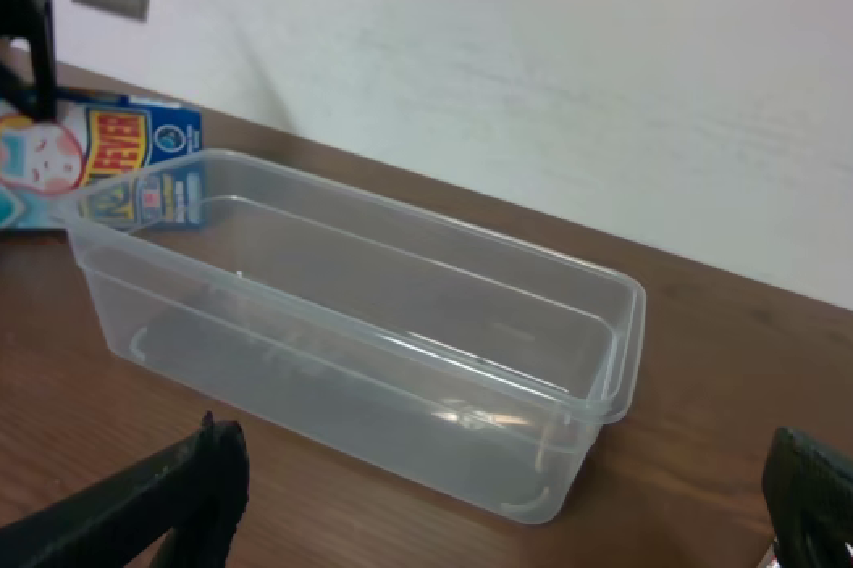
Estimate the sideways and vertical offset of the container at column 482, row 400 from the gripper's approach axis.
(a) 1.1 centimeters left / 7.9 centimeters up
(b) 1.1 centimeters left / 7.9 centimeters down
(b)
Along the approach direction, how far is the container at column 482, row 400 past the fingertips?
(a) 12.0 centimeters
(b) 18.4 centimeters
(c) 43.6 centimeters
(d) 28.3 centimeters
(a)
